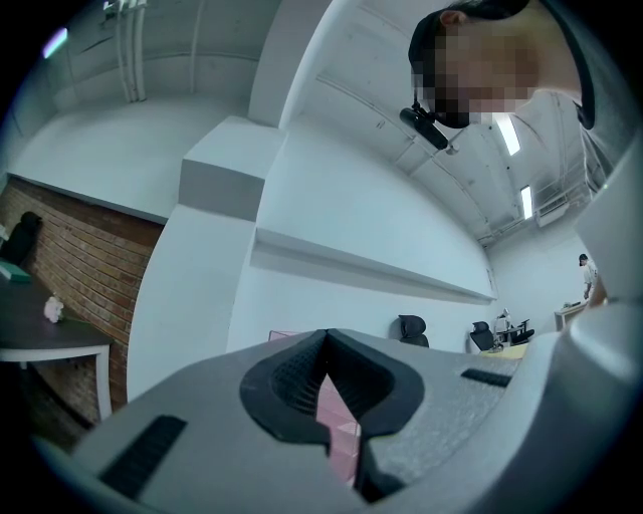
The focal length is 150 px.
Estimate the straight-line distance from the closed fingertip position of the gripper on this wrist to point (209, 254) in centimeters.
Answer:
64.4

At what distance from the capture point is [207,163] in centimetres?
50.4

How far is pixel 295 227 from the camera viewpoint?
0.80 meters

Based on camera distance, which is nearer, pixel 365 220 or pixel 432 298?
pixel 365 220

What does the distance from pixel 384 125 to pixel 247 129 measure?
161.7 cm

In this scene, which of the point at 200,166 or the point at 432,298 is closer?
the point at 200,166

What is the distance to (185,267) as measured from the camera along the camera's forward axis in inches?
18.87

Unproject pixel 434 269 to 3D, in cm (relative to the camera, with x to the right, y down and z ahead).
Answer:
(109.5, 14.9, 129.4)

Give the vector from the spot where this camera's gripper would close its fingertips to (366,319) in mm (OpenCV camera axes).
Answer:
(281, 386, 841)

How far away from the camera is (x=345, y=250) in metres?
0.89

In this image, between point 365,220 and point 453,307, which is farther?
point 453,307

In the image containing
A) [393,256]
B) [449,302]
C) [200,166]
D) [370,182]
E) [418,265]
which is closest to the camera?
[200,166]

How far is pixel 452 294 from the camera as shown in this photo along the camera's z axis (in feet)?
5.35

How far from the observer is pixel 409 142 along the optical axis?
1.53 m

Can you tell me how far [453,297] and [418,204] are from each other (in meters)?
1.33

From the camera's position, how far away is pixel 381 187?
4.628 ft

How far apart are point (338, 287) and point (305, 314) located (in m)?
0.27

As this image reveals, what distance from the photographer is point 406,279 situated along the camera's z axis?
1272 millimetres

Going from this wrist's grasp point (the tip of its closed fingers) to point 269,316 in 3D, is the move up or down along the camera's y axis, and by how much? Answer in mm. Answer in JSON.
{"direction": "down", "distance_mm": 265}

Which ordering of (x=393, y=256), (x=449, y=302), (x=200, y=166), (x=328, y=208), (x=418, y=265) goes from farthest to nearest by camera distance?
(x=449, y=302) → (x=418, y=265) → (x=393, y=256) → (x=328, y=208) → (x=200, y=166)

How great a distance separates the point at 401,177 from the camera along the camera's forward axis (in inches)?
70.75

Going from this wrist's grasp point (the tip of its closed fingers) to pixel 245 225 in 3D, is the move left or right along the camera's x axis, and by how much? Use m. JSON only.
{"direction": "left", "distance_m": 0.368}

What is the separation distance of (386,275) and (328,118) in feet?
6.13

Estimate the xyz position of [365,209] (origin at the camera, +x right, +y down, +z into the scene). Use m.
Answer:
(0.327, -0.353, 1.132)

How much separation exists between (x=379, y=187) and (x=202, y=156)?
1.43 metres

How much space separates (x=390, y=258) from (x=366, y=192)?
0.62m

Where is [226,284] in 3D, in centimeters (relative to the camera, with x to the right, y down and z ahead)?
(-37.9, 11.9, 53.1)
